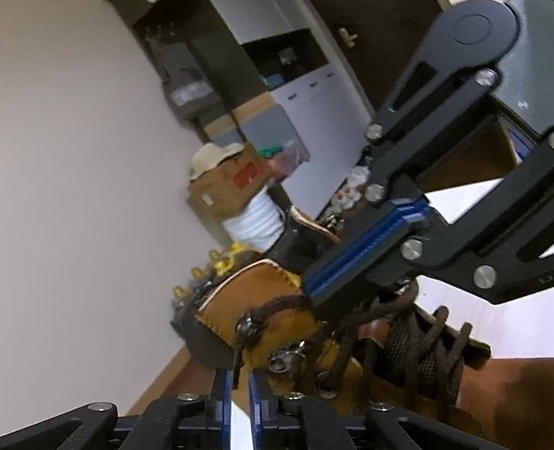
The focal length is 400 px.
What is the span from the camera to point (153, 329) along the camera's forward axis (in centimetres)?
196.3

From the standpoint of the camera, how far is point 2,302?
140.1cm

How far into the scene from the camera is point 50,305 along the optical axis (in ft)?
5.170

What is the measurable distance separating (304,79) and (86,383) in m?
2.514

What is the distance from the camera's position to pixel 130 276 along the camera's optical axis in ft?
6.334

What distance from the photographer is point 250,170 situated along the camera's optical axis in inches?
93.30

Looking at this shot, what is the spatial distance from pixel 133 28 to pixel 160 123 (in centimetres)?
70.3

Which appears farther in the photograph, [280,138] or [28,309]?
[280,138]

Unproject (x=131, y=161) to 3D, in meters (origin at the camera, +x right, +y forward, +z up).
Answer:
(-0.770, 2.077, 0.354)

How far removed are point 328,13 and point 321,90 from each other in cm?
84.8

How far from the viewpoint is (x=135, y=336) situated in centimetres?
187.1

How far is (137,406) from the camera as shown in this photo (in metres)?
1.788

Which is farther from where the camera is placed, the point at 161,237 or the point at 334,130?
the point at 334,130

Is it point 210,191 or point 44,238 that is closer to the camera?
point 44,238

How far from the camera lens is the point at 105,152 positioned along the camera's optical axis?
1962 mm

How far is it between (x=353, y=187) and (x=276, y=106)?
0.782m

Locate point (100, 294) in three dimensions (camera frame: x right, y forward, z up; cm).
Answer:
(-83.4, 178.2, -32.1)

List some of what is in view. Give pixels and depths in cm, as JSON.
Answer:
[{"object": "dark door", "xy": [352, 5], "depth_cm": 312.0}]
